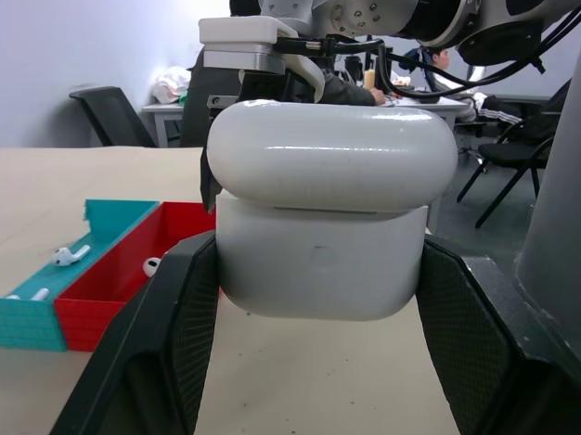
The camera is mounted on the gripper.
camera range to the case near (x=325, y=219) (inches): 3.2
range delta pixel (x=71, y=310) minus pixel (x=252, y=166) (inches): 5.8
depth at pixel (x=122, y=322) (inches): 2.5
